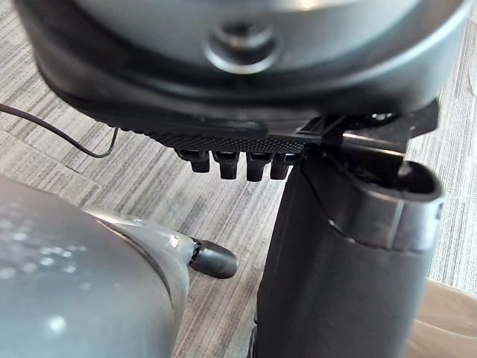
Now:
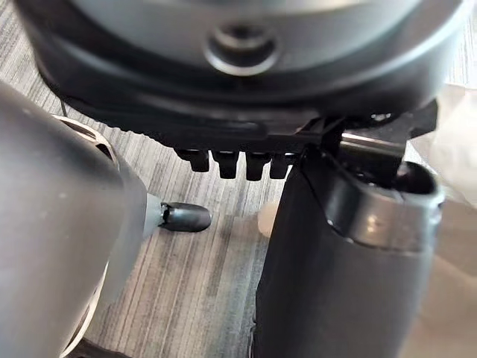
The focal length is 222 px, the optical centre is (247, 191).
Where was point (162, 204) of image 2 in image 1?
[194, 241]
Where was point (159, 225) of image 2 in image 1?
[188, 264]
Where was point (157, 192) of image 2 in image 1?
[191, 227]
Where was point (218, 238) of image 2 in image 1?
[238, 291]
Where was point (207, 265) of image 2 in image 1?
[221, 319]
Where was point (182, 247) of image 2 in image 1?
[200, 292]
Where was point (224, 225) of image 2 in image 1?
[249, 278]
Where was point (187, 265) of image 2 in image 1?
[201, 313]
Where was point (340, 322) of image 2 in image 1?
moved
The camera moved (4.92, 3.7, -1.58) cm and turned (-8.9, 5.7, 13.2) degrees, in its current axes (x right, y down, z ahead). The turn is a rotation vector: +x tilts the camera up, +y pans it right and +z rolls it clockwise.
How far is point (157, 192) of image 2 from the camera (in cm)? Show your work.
Match in image 1: (191, 227)
Lens distortion: small
With the camera's turn undone = (191, 227) rotated by (8.9, -5.7, -13.2) degrees = (174, 207)
Shift in x = 174 - 157 = 17 px
Pixels from centre = 174 - 247 = -73 px
Depth = (focal length * move right - pixels from centre * move ahead) / shift = (222 * 4.92 - (-73) * (-1.58)) / 17 = (1092.24 - 115.34) / 17 = 976.9 / 17 = 57.5 cm
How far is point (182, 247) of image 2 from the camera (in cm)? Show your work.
Match in image 1: (200, 292)
Lens distortion: small
With the camera's turn undone = (200, 292) rotated by (8.9, -5.7, -13.2) degrees = (200, 265)
Shift in x = 200 - 182 = 18 px
Pixels from centre = 200 - 247 = -47 px
Depth = (focal length * move right - pixels from centre * move ahead) / shift = (222 * 4.92 - (-47) * (-1.58)) / 18 = (1092.24 - 74.26) / 18 = 1017.98 / 18 = 56.6 cm
